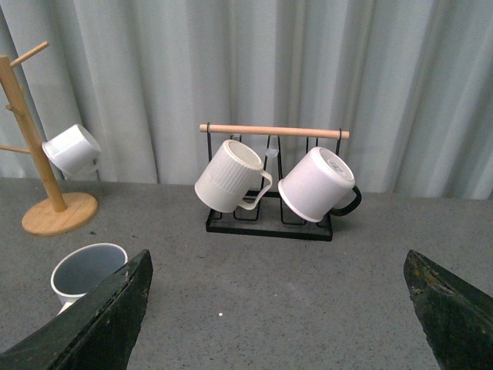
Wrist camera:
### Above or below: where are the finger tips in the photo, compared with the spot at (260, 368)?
above

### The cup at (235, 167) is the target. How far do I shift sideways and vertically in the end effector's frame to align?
left: 3cm, down: 14cm

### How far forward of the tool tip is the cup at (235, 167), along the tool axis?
approx. 34cm

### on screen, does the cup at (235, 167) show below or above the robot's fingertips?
above

